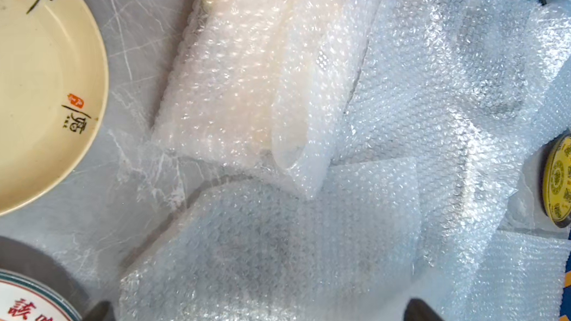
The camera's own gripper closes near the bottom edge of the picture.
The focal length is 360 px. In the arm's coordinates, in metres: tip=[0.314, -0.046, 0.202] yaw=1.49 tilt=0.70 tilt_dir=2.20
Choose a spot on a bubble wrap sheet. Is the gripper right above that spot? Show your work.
Bubble wrap sheet: pixel (269, 272)
Spot straight below the gripper: (117, 182)
Gap right in the image ≈ 0.126 m
Gap up in the image ≈ -0.089 m
Image right, in the arm's axes = (cos(yaw), sin(yaw)) = (cos(1.49), sin(1.49)) = (0.081, 0.997)
Image up, in the arm's axes = (-sin(yaw), cos(yaw)) = (-0.997, 0.081)
Move = gap right × image right + gap up × image up = 0.126 × (0.081, 0.997) + (-0.089) × (-0.997, 0.081) = (0.099, 0.118) m
Target = tip + move = (0.314, -0.046) + (0.099, 0.118) = (0.413, 0.072) m
Distance to move = √(0.099² + 0.118²) = 0.154 m
Lined up (within 0.02 m)? 0.154 ≥ 0.02, so no
